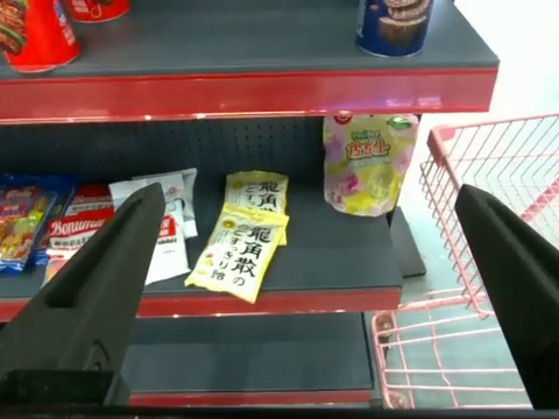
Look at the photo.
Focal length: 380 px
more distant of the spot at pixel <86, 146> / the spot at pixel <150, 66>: the spot at pixel <86, 146>
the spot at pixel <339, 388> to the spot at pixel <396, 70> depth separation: 0.578 m
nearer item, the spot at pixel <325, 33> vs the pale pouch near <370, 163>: the spot at pixel <325, 33>
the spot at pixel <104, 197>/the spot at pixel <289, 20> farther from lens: the spot at pixel <104, 197>
